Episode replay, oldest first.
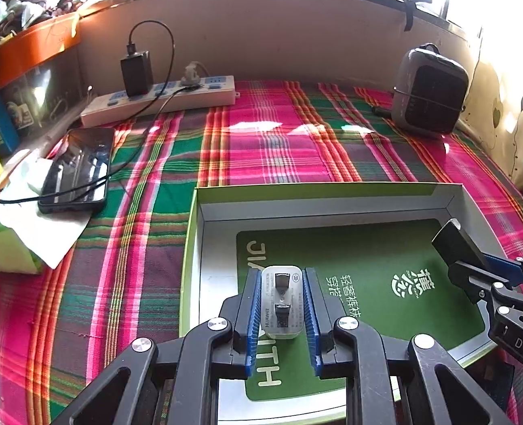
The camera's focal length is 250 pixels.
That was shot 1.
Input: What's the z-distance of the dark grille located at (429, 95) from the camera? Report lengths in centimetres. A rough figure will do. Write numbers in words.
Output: Twenty-seven centimetres
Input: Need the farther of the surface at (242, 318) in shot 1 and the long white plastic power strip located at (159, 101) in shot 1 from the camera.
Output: The long white plastic power strip located at (159, 101) in shot 1
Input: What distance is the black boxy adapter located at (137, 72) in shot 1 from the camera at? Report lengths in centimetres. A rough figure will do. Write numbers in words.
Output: Twenty-nine centimetres
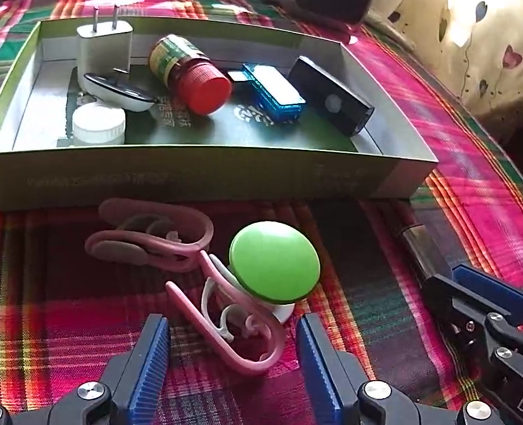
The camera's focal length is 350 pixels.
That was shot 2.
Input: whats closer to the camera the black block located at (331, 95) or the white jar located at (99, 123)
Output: The white jar
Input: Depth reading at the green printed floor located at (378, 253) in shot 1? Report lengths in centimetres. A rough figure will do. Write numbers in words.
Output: Seventeen centimetres
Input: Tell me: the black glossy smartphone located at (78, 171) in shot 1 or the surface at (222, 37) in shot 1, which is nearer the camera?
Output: The black glossy smartphone located at (78, 171) in shot 1
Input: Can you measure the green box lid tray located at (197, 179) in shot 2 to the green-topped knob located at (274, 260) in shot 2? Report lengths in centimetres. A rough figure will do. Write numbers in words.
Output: Five centimetres
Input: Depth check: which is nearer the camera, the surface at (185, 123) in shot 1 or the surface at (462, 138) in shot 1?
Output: The surface at (185, 123) in shot 1
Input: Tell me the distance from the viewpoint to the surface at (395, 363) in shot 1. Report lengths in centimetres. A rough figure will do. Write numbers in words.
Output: Six centimetres
